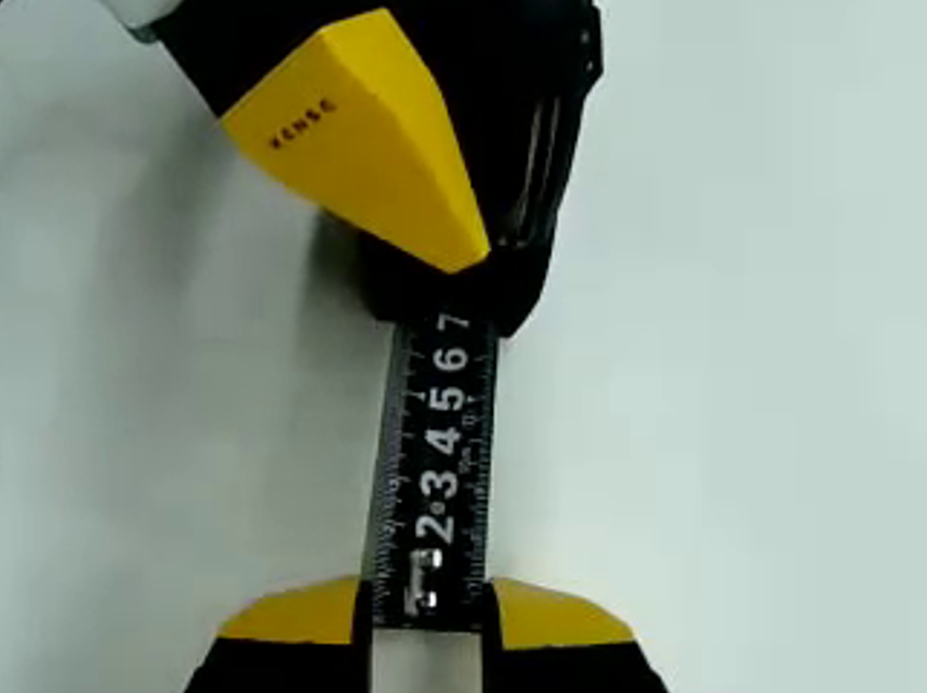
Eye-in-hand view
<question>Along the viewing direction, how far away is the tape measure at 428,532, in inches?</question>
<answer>5 inches</answer>
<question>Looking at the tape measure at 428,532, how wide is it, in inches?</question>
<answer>1 inch</answer>
